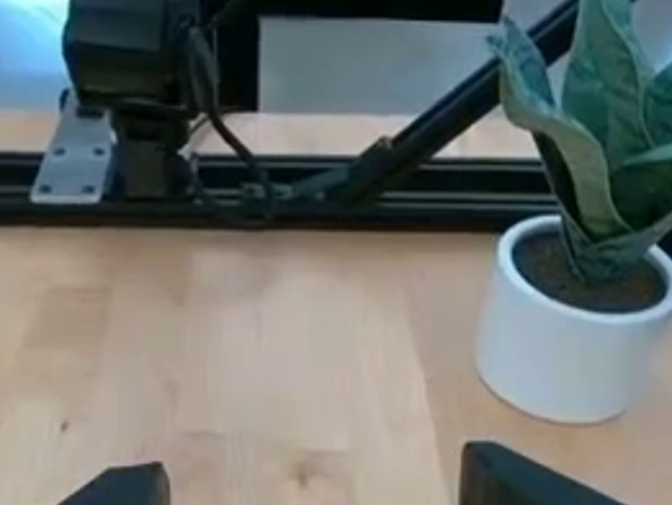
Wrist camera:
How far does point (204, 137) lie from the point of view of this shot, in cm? Point (204, 137) sits about 68.5 centimeters away.
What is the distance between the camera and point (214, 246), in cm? That's 57.6 centimeters.
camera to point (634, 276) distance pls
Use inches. It's roughly 18.3 inches from the lens.
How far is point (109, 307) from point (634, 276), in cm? Somewhere around 30.3 centimeters.
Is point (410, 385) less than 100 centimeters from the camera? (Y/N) Y.
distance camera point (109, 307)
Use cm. Point (109, 307) sits about 51.1 centimeters away.
